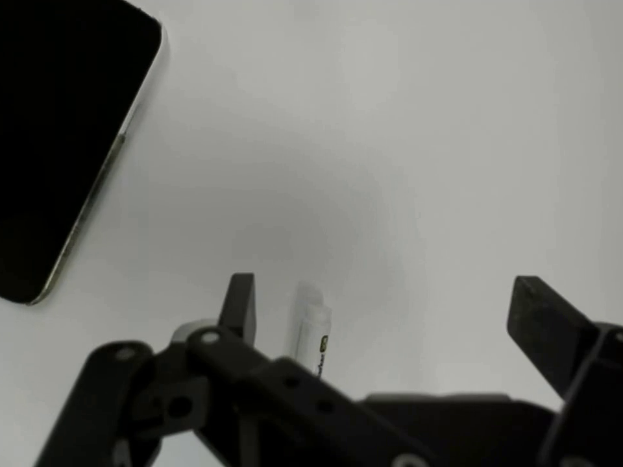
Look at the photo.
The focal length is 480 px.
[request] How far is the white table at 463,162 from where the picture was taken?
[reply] Its depth is about 248 mm.
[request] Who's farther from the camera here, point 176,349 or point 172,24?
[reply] Point 172,24 sits farther back.
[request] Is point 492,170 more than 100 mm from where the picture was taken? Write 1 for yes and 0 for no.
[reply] 1
